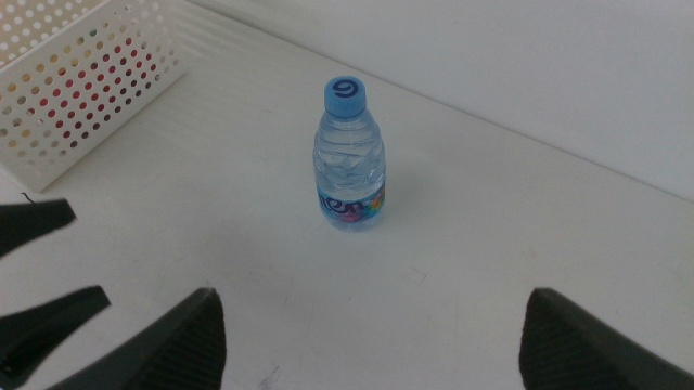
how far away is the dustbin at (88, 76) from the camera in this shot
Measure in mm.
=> 493
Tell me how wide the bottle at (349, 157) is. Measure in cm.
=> 6.0
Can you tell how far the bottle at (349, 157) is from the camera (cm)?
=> 39.4
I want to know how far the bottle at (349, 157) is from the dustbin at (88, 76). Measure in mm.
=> 292
